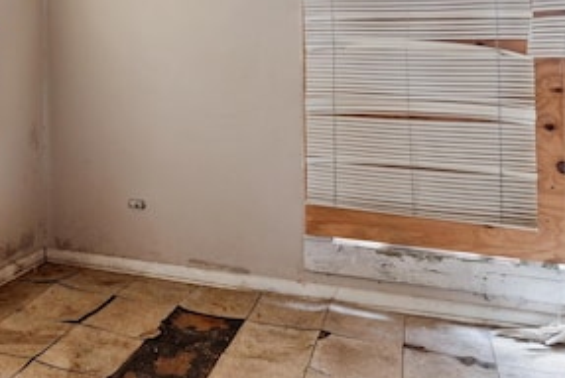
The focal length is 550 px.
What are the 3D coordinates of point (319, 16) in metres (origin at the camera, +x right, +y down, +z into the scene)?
(0.19, -0.96, 3.01)

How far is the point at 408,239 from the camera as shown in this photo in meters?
3.18

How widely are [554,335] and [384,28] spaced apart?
1679 mm

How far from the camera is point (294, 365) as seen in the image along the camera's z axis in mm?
2642

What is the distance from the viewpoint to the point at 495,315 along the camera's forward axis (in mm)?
3168

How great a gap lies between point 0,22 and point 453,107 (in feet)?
8.51

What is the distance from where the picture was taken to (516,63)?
9.63 feet

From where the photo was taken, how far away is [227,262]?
3.39 meters

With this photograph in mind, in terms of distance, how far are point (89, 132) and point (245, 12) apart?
129 centimetres

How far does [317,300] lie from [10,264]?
187cm

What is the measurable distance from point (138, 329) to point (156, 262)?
27.6 inches

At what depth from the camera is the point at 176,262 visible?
345cm

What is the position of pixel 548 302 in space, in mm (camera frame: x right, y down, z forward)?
(1252, 519, 3121)

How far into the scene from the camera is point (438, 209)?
3.12m

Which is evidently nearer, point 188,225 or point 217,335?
point 217,335

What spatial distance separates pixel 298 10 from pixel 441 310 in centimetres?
176

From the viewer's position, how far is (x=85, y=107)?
339 cm

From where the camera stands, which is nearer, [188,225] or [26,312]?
[26,312]

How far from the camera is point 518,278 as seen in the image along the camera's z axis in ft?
10.2

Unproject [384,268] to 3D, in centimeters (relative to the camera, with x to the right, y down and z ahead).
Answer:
(51, 40, 321)
